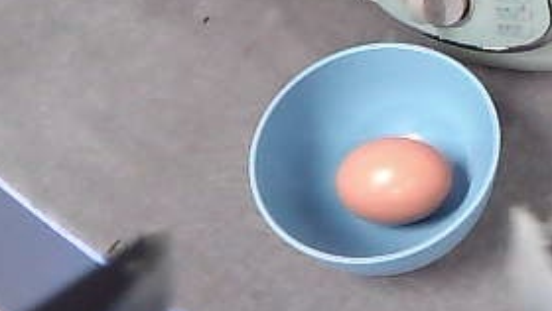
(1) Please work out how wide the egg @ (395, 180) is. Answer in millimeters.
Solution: 41
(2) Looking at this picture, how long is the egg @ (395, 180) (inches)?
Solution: 2
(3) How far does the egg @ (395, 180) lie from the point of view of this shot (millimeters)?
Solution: 422
